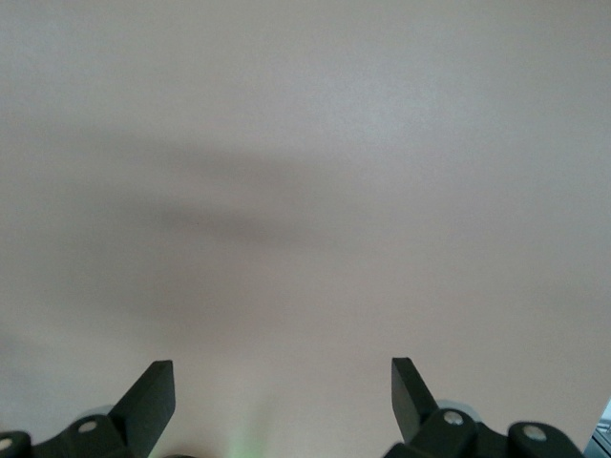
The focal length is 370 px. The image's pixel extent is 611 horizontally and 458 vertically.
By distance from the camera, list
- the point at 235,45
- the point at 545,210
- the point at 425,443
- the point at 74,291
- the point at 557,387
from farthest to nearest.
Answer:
the point at 557,387 > the point at 74,291 > the point at 545,210 > the point at 235,45 > the point at 425,443

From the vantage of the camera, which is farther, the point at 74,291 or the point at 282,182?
the point at 74,291

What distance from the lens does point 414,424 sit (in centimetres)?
11.6

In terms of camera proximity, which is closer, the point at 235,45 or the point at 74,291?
the point at 235,45

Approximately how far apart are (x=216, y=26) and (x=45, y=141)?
0.930 ft

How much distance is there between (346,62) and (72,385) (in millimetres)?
661

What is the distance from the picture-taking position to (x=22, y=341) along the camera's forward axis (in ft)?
1.920

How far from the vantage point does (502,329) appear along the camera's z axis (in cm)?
57.4

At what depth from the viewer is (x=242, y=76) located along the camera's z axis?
480mm

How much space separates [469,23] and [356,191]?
0.831ft

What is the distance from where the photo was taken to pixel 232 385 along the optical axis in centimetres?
60.4

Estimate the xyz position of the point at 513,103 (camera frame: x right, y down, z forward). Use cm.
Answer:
(27.2, -16.9, 48.6)

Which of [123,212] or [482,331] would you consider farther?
[482,331]

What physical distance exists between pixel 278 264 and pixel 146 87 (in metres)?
0.300

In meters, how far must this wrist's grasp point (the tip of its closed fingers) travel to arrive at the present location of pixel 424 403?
0.068

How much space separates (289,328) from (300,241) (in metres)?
0.143

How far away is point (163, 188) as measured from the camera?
519mm

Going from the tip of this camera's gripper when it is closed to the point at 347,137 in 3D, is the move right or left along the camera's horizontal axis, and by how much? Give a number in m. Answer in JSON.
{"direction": "right", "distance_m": 0.065}

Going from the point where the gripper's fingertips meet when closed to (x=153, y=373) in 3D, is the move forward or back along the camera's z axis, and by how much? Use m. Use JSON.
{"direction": "back", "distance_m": 0.029}

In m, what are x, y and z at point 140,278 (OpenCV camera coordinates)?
(-0.252, 0.072, 0.555)

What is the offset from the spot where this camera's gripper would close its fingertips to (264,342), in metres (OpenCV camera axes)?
(-0.057, 0.116, 0.418)

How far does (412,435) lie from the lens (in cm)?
11.5

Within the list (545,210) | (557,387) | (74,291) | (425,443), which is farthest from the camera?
(557,387)

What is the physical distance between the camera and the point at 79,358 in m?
0.593

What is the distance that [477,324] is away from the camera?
57.2 centimetres

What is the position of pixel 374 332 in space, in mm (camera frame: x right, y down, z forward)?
(104, 160, 577)

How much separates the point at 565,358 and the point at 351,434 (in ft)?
1.213
